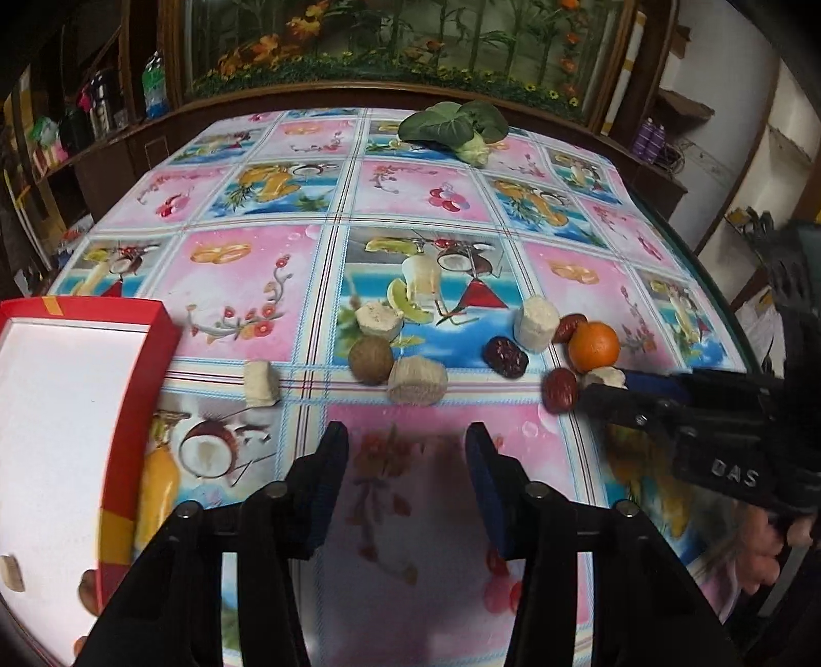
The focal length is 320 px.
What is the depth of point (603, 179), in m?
0.43
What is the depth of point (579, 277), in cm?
24.0
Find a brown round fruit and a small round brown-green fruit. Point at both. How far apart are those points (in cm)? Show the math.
Brown round fruit: at (560, 390), depth ≈ 15.4 cm
Small round brown-green fruit: at (369, 357), depth ≈ 14.6 cm
Gap across the image ≈ 10.1 cm
Depth gap = 15.4 − 14.6 = 0.8 cm
Total distance = √(gap across the image² + depth gap²) = √(10.1² + 0.8²) = 10.1 cm
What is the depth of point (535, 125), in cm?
96.4
